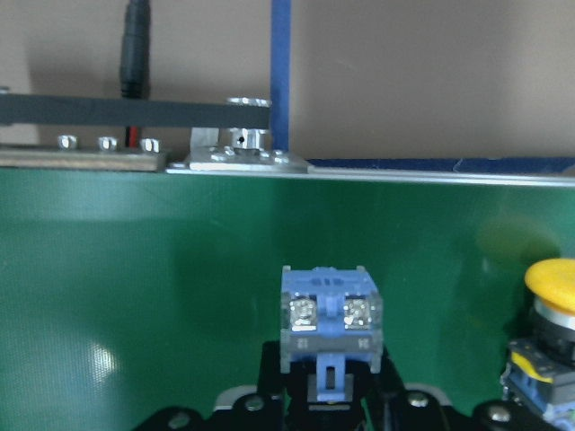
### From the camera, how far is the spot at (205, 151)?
Roughly 171 mm.

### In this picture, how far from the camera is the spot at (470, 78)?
Roughly 235 mm.

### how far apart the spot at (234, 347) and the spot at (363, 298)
Roughly 63 mm.

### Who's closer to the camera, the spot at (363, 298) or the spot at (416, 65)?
The spot at (363, 298).

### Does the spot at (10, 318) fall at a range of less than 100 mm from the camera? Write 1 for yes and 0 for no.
0

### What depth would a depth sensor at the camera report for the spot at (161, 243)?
Roughly 152 mm.

